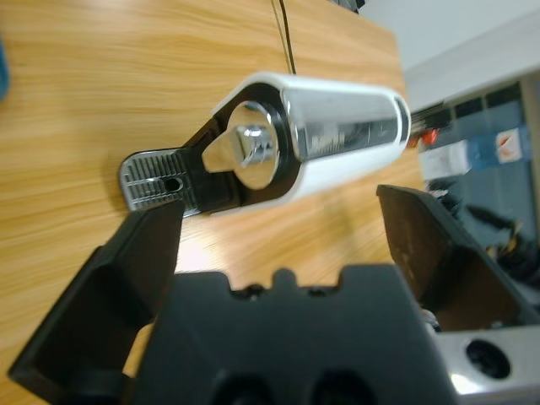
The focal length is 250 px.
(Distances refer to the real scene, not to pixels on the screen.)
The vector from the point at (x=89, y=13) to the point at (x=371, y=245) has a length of 0.673 metres.
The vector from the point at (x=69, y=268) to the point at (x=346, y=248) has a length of 0.497 metres.
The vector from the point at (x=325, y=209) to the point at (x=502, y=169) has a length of 2.093 metres.
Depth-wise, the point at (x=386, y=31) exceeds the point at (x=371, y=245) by 0.169 metres.
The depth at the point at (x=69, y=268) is 0.249 metres.
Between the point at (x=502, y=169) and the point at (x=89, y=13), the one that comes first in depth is the point at (x=89, y=13).
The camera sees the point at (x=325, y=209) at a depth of 0.536 metres.
